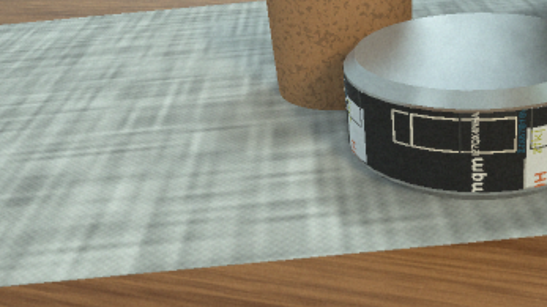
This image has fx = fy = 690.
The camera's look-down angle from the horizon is 26 degrees.
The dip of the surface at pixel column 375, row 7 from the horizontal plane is 89 degrees.
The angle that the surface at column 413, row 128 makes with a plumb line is 0 degrees.
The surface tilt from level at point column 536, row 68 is 0 degrees.
